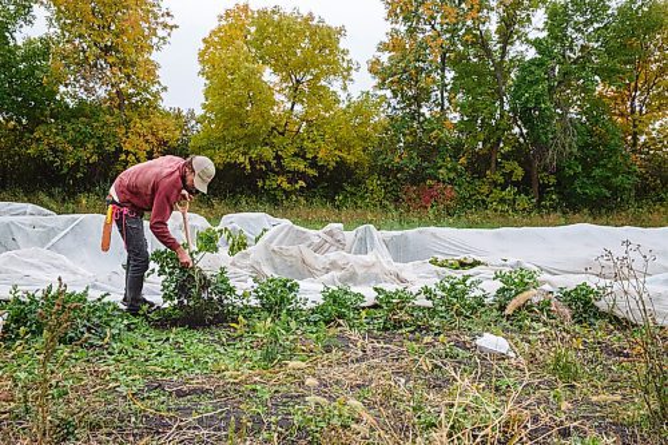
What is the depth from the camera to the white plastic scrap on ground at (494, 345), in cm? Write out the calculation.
Edges: (475, 343), (515, 353)
Real size across the view ≈ 24.5 cm
Size in the image = sqrt((515 - 475)^2 + (353 - 343)^2) = 41 px
Focal length ≈ 610 px
Distance = focal length * real size / size in the image = 610 * 24.5 / 41 = 364.5 cm
